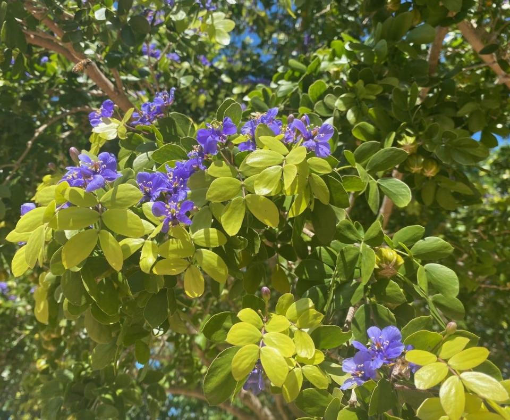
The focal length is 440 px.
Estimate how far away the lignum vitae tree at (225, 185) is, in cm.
30.7
